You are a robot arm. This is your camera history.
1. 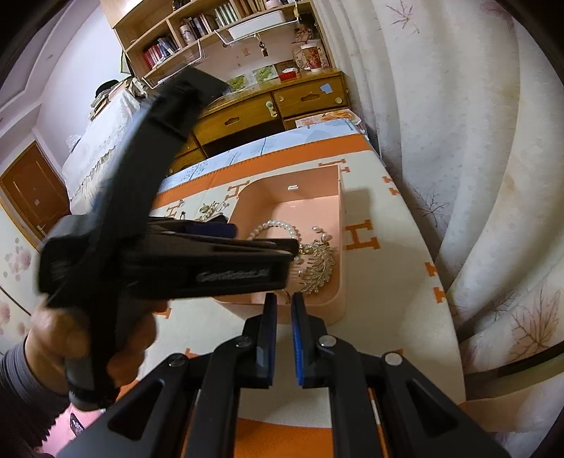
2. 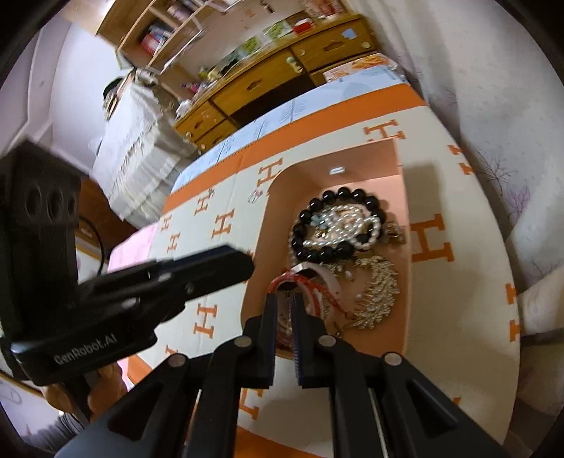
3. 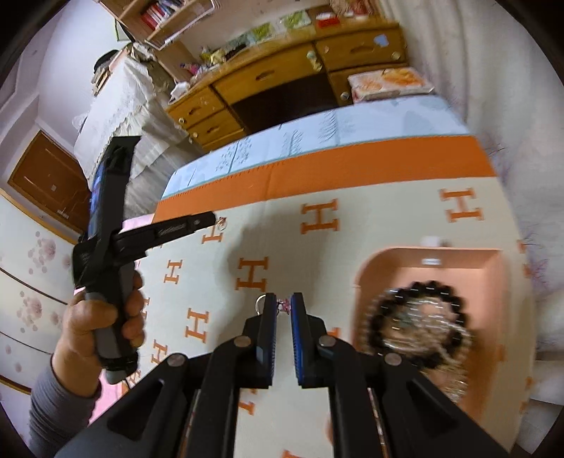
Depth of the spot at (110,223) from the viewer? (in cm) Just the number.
12.7
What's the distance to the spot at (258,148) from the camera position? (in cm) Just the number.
38.3
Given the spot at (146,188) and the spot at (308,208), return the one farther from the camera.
spot at (146,188)
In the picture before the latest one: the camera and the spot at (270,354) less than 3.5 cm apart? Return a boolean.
False
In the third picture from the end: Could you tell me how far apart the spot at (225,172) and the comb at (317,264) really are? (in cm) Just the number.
34.4
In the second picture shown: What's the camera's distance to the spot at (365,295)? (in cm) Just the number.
15.2
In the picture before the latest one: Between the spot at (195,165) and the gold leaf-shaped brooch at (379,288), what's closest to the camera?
gold leaf-shaped brooch at (379,288)
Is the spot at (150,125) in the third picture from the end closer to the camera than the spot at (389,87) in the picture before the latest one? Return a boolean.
True
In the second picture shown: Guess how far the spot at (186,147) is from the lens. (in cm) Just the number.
124.8
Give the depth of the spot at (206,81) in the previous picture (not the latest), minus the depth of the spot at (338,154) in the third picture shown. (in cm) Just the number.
82.1
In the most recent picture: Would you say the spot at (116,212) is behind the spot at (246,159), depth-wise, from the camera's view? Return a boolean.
False
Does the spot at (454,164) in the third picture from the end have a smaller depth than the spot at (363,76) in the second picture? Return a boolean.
True
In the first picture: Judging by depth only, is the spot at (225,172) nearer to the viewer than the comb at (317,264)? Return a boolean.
False
